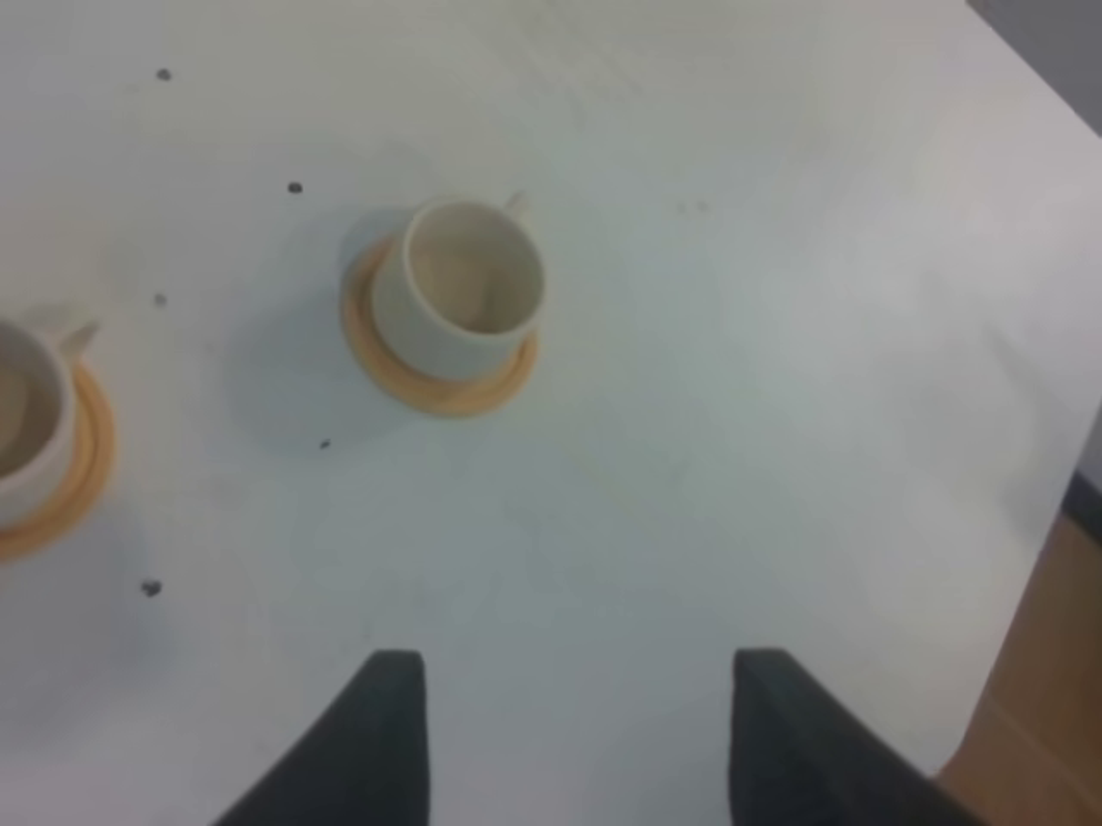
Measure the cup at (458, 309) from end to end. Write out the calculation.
Actual size ~ 6.5 cm
Opposite edges: (455, 198), (460, 380)
Size in pixels = sqrt((460 - 455)**2 + (380 - 198)**2) = 182 px
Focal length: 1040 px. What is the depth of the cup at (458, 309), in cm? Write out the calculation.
Depth = focal length * actual size / size in pixels = 1040 * 6.5 / 182 = 37.1 cm
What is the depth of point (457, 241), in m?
0.383
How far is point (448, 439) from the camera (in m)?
0.385
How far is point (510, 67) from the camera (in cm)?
46.8
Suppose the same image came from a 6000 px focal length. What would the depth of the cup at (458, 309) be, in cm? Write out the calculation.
Depth = focal length * actual size / size in pixels = 6000 * 6.5 / 182 = 214.3 cm
